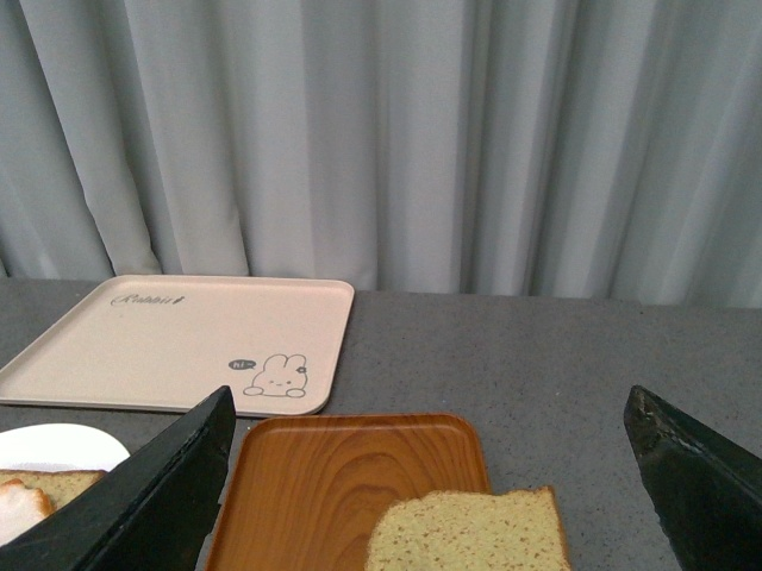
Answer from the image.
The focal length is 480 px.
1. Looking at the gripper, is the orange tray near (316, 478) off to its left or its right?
left
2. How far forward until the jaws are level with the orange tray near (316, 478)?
200 mm
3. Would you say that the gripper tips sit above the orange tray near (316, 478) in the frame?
yes
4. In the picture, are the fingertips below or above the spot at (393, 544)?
above
